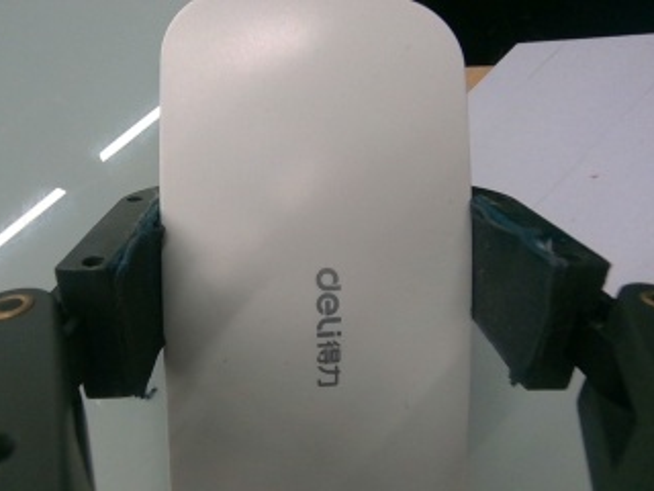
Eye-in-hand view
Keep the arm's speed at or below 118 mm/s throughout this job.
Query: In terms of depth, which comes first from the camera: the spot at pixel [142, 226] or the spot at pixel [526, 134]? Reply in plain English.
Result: the spot at pixel [142, 226]
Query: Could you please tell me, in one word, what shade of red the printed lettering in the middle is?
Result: Grey
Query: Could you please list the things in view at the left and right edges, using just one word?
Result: Jaws
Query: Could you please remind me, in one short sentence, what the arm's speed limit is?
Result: The arm's speed limit is 118 mm/s.
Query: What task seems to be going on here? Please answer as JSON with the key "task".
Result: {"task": "gripping a white object with rounded corners"}
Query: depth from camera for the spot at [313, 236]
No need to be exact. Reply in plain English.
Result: Around 10 cm.
